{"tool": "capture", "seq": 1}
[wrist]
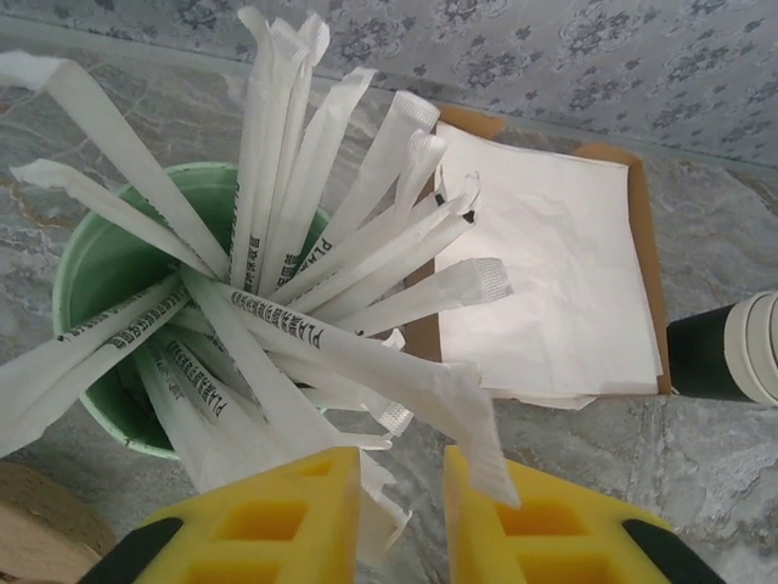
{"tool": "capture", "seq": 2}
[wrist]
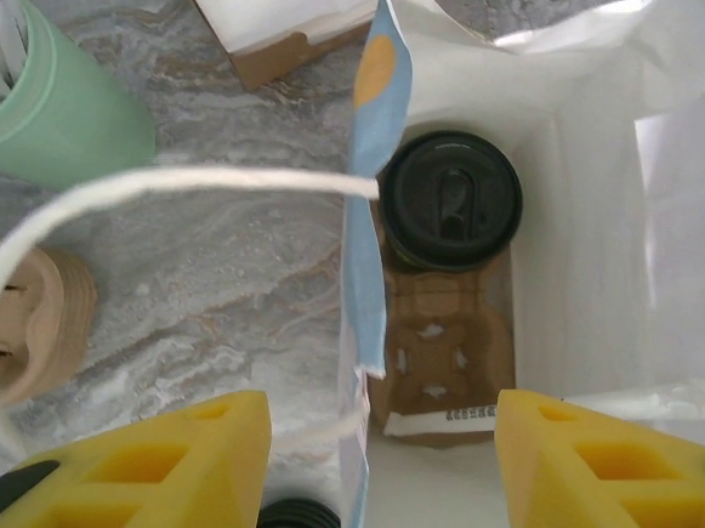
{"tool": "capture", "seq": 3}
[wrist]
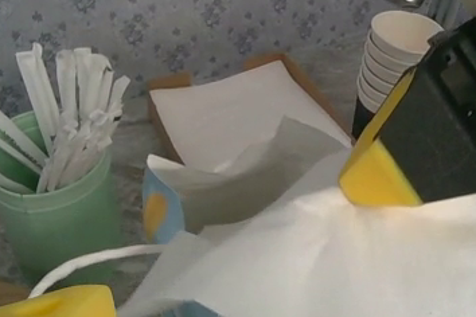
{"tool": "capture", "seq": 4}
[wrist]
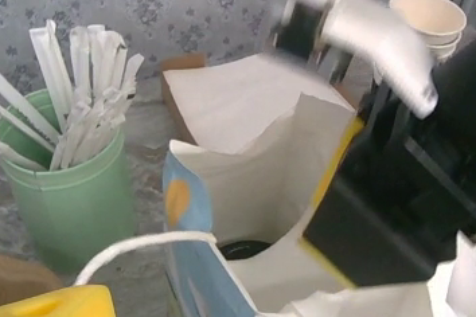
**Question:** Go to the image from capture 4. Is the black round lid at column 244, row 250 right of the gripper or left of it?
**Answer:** Left

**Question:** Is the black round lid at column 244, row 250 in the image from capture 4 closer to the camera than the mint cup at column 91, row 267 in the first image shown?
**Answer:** No

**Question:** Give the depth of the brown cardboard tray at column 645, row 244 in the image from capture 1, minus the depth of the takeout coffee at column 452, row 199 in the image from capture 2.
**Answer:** 14 centimetres

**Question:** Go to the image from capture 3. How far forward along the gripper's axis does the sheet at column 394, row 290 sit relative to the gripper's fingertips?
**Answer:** 9 centimetres

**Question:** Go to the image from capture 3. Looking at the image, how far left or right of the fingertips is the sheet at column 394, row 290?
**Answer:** 4 centimetres to the right

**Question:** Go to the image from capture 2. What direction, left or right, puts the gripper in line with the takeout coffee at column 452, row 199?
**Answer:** Right

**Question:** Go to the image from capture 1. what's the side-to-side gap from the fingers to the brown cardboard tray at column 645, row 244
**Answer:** 21 centimetres to the right

